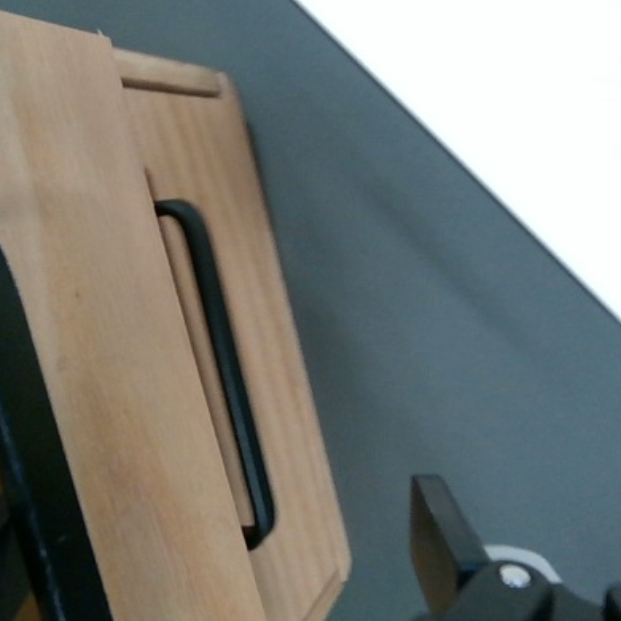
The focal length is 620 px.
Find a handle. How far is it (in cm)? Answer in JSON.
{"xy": [185, 212], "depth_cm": 28.5}
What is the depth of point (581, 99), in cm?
30.5
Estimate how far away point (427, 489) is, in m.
0.127
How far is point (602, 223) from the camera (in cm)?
31.0
